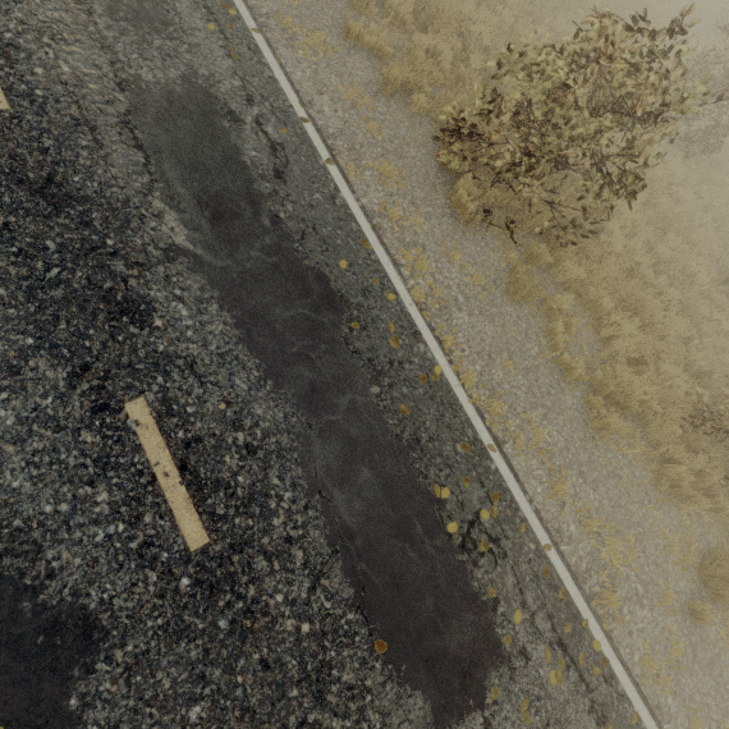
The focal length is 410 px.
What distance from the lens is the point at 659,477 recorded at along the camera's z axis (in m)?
6.97

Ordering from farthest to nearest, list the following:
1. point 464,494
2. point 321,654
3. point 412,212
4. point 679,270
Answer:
point 679,270 → point 412,212 → point 464,494 → point 321,654

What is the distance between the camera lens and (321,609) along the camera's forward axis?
13.3ft

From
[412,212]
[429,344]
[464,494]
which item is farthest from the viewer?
[412,212]

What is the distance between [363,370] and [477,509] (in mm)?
2245

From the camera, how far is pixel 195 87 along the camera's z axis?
5.35 metres

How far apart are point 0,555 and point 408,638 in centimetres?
372

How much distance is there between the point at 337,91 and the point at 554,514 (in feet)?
24.7

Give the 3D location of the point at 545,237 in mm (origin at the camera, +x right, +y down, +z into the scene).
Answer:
(3591, -2545, 8075)

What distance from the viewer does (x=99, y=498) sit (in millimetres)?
3598

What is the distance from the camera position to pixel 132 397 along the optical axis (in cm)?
392

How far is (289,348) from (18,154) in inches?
136

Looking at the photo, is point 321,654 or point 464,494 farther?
point 464,494

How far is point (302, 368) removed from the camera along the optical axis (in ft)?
15.6

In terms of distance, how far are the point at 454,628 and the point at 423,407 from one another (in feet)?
8.03

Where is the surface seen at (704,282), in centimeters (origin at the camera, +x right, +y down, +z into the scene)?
(751, -184, 906)

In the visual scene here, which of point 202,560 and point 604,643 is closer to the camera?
point 202,560

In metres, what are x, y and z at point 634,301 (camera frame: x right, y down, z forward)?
(5.32, -1.26, 8.06)

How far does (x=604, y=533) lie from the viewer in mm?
6182

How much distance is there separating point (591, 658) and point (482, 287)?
5.22 metres

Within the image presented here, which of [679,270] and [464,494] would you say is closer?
[464,494]

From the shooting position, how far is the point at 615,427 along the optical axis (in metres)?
6.43

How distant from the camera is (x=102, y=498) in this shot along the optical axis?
3608 mm
